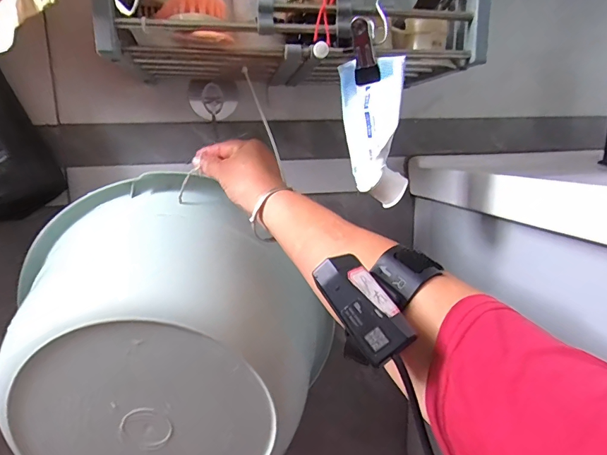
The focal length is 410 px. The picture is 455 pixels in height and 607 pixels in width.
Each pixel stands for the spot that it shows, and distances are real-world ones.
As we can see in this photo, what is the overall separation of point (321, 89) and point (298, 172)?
0.119 meters

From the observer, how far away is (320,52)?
1.160ft

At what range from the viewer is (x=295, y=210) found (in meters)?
0.365

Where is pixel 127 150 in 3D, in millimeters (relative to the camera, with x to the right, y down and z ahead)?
(-233, -102, 544)

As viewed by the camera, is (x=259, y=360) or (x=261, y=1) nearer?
(x=261, y=1)

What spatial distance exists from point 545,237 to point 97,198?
0.449m

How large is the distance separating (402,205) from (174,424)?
0.422 m

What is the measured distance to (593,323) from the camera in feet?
1.040

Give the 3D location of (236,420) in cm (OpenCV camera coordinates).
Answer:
(-6.2, 17.7, 37.9)

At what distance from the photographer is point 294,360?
1.421 ft

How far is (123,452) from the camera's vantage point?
385 millimetres

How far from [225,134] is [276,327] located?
10.50 inches

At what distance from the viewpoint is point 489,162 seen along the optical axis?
0.589 metres

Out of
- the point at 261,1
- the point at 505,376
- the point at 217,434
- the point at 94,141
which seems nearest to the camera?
the point at 505,376

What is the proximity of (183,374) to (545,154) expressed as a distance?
23.22 inches

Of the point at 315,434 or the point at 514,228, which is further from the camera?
the point at 315,434

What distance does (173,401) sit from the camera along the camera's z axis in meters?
0.366

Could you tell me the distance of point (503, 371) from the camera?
218mm

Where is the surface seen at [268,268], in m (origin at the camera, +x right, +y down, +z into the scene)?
(-0.037, 0.043, 0.430)

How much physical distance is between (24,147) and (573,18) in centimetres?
66.5

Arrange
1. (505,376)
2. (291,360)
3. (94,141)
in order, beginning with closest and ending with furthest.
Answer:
(505,376)
(291,360)
(94,141)

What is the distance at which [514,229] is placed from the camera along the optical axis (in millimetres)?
396

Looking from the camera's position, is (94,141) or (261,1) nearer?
(261,1)
